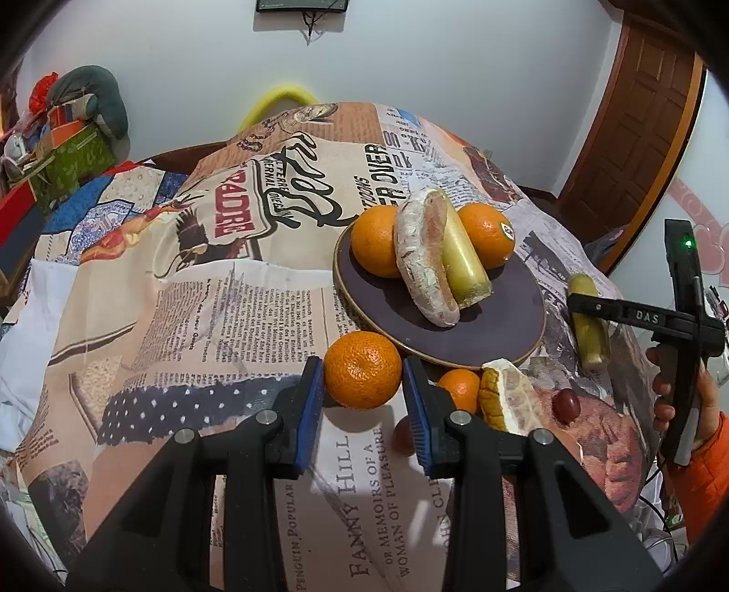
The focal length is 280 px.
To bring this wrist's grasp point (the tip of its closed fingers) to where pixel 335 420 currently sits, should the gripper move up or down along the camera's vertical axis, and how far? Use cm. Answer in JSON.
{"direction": "down", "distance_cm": 3.6}

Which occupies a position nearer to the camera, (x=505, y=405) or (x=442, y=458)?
(x=442, y=458)

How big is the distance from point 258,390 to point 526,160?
7.311ft

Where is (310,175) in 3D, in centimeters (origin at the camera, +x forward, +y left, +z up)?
(36.6, 7.7, 16.7)

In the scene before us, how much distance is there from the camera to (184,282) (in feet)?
0.62

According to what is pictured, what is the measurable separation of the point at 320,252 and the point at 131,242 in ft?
0.69

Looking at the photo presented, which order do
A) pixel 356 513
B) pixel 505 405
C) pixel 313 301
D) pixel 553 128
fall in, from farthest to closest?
pixel 553 128, pixel 313 301, pixel 505 405, pixel 356 513

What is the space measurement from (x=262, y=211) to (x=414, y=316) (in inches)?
7.65

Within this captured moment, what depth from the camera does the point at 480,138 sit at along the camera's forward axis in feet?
4.84

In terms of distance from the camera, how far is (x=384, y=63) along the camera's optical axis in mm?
1035

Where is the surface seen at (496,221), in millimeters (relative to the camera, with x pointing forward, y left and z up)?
(227, -118, 65)

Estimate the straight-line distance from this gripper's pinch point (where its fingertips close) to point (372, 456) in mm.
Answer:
54

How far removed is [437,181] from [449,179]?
23 mm

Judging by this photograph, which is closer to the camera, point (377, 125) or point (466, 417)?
point (466, 417)

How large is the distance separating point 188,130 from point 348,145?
1196mm

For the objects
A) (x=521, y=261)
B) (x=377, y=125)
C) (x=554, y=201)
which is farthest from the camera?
(x=554, y=201)

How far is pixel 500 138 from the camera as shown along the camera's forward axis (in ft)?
4.88

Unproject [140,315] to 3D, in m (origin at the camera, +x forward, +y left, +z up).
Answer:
(0.182, 0.192, -0.018)

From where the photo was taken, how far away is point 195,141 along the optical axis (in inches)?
43.00

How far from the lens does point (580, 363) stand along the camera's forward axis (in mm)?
196

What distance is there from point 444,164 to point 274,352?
0.47 m

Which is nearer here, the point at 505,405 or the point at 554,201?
the point at 505,405

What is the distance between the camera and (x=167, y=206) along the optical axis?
25.1 cm

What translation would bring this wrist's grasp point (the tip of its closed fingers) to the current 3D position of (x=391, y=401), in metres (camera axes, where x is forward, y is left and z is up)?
(0.031, -0.016, -0.031)

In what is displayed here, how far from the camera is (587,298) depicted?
203 millimetres

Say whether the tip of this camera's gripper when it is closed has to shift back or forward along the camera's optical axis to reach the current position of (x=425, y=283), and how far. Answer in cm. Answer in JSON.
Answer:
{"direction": "forward", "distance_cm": 4.9}

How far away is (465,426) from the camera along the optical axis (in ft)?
0.23
